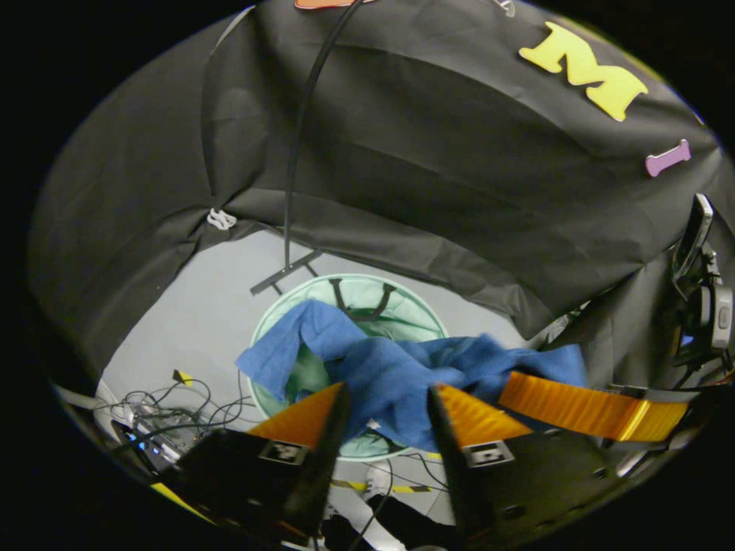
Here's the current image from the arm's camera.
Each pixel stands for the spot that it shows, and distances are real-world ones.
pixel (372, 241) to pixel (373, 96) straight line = 56 centimeters
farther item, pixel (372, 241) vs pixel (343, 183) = Pixel (372, 241)
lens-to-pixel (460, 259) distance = 85 centimeters
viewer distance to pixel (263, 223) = 86 centimeters
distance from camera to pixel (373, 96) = 43 centimeters
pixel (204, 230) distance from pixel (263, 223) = 24 centimeters
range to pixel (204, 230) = 75 centimeters
